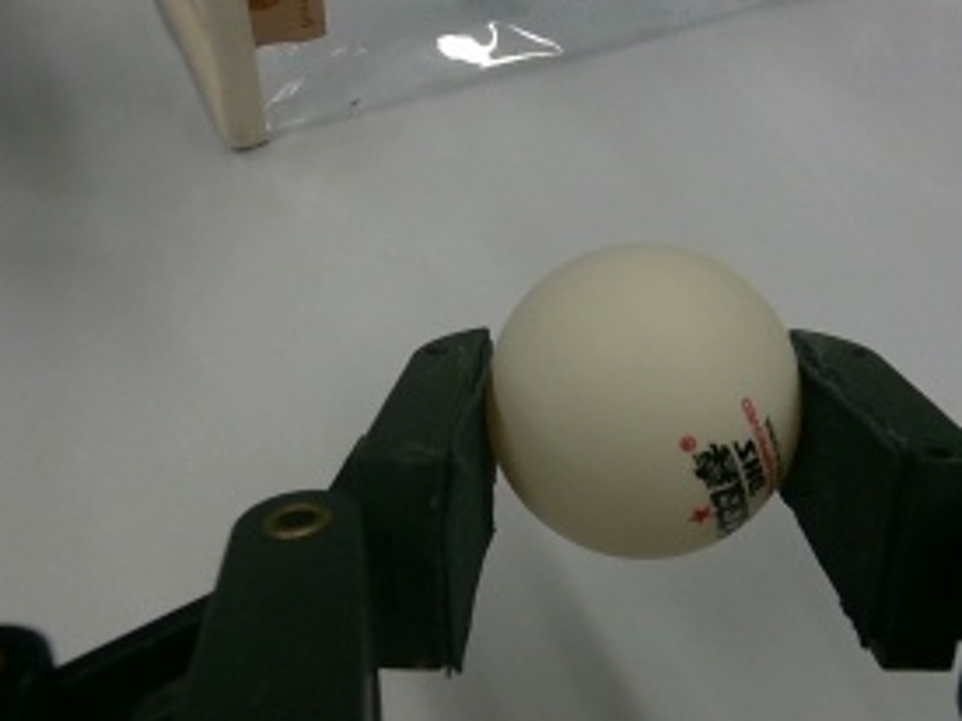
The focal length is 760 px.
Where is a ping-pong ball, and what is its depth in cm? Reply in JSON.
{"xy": [645, 407], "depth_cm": 7.1}
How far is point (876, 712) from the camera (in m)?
0.14
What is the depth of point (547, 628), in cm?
14.5
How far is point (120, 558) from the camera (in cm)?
14.4
